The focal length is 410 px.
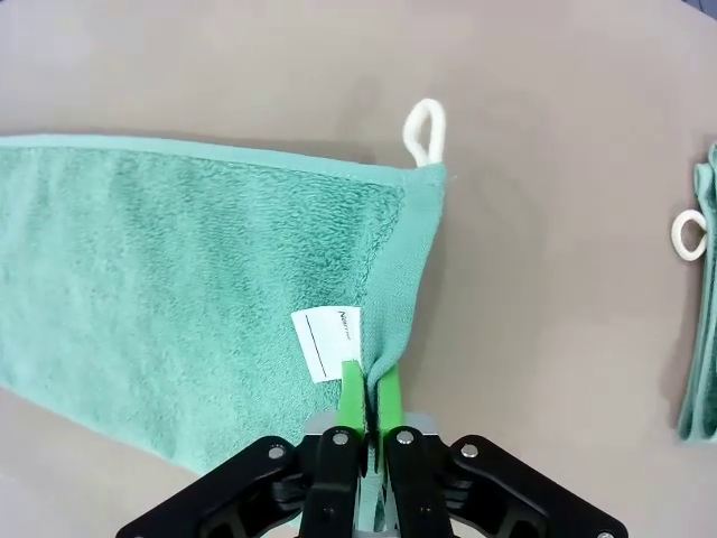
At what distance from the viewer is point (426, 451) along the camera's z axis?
0.313 feet

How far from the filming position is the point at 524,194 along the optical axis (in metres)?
0.180

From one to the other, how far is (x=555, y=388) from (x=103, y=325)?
24.5 cm

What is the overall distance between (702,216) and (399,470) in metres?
0.221

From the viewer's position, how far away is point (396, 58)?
169 mm

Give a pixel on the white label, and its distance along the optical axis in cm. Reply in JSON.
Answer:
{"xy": [327, 342], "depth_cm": 14.6}

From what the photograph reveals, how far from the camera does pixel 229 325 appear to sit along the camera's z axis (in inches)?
7.03

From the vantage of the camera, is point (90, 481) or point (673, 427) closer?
point (673, 427)

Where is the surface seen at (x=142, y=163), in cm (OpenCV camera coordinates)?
(-10.9, -5.8, 17.9)

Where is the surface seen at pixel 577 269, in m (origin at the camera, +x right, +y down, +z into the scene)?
(0.110, -0.004, 0.186)

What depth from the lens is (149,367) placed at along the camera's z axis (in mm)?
187

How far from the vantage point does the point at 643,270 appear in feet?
0.602

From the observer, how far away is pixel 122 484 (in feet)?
0.768

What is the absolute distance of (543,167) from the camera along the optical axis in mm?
176

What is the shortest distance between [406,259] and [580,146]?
11.6cm

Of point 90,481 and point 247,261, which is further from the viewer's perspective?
point 90,481

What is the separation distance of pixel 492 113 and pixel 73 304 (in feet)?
0.776

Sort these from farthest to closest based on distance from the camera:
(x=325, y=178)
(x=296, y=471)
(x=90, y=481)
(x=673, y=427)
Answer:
(x=90, y=481)
(x=673, y=427)
(x=325, y=178)
(x=296, y=471)
